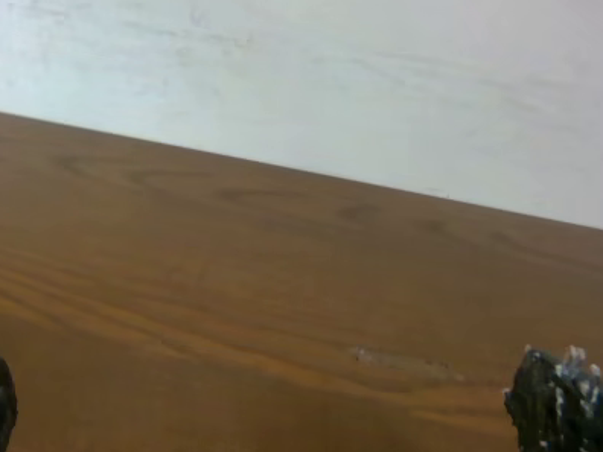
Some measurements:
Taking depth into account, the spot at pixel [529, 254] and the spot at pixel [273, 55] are 13.6in apart.
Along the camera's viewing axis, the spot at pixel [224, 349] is 13.3in out.
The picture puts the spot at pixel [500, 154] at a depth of 22.9in.
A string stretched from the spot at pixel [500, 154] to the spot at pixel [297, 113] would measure 9.2in.
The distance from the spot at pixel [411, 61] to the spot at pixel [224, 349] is 14.8in.
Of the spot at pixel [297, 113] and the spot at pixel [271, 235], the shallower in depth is the spot at pixel [271, 235].
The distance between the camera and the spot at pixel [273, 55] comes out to 22.0in.
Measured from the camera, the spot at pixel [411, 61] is 21.5in away.
